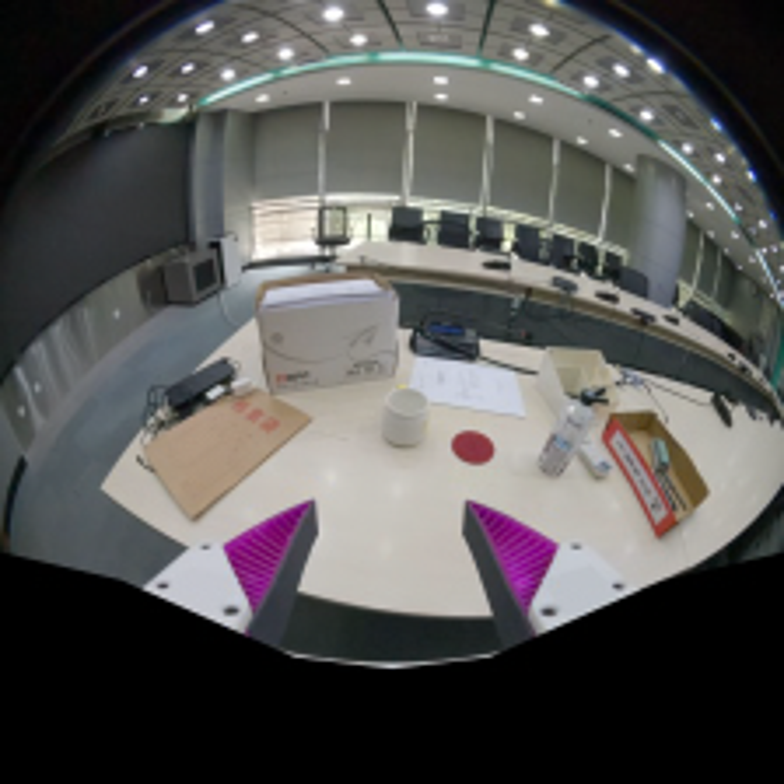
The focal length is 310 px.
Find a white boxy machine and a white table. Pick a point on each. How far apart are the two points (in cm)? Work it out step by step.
White boxy machine: at (330, 334), depth: about 65.4 cm
White table: at (351, 491), depth: about 50.6 cm
Offset in the image plane: about 30.5 cm
Depth offset = 65.4 - 50.6 = 14.8 cm
Total distance = sqrt(offset in the image plane^2 + depth offset^2) = sqrt(30.5^2 + 14.8^2) = 33.9 cm
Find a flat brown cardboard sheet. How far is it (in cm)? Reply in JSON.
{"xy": [225, 453], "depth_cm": 53.7}
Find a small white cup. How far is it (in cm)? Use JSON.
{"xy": [407, 418], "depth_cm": 55.4}
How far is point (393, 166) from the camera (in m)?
3.969
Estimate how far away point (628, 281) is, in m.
2.653
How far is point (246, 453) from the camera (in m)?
0.545
